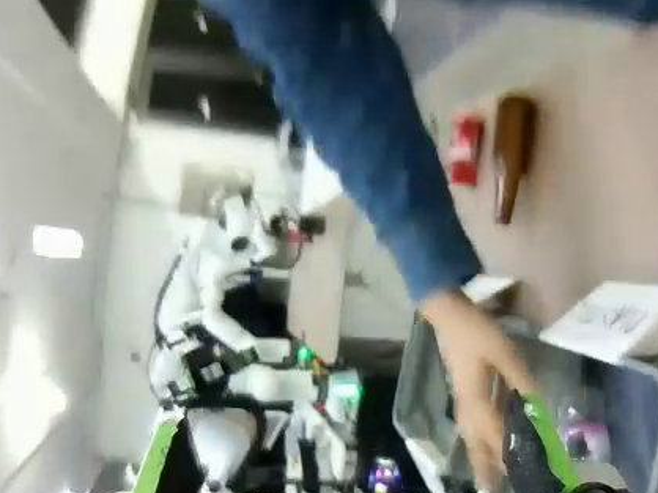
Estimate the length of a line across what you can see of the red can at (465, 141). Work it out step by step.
Actual size ~ 11.7 cm
Opposite edges: (460, 184), (469, 115)
Size in the image = sqrt((469 - 460)**2 + (184 - 115)**2) = 70 px
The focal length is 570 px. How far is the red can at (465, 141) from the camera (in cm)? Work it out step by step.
Depth = focal length * actual size / size in the image = 570 * 11.7 / 70 = 95.3 cm
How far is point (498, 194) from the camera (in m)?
0.767
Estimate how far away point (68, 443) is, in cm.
424.4
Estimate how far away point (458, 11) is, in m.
2.852
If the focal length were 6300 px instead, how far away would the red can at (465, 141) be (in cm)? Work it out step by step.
Depth = focal length * actual size / size in the image = 6300 * 11.7 / 70 = 1053.0 cm
